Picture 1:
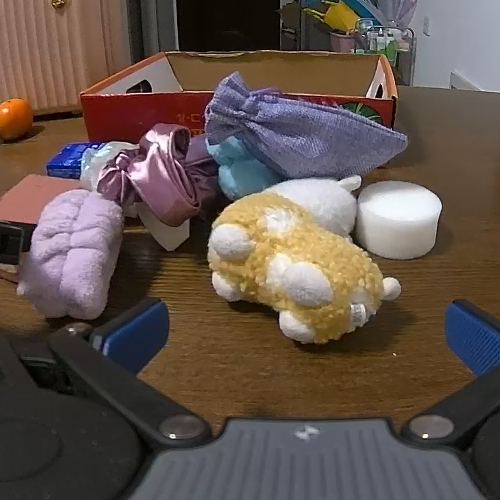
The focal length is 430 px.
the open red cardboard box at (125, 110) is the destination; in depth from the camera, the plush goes farther
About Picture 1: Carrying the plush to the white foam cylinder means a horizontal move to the right in the frame.
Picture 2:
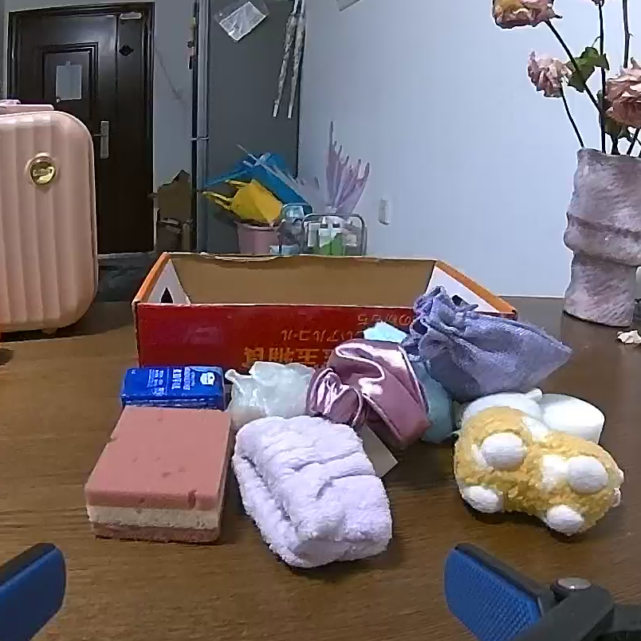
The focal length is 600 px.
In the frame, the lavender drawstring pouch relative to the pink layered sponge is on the right.
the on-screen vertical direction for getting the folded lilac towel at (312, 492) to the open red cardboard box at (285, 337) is up
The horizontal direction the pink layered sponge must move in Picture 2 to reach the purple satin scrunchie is right.
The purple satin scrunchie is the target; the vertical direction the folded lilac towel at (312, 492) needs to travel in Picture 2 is up.
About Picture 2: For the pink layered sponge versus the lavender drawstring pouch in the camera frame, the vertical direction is down.
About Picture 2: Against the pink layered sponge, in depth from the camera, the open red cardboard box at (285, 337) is farther.
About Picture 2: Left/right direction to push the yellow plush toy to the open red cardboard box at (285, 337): left.
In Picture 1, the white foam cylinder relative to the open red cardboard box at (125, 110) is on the right.
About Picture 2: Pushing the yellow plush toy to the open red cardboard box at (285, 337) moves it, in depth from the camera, farther
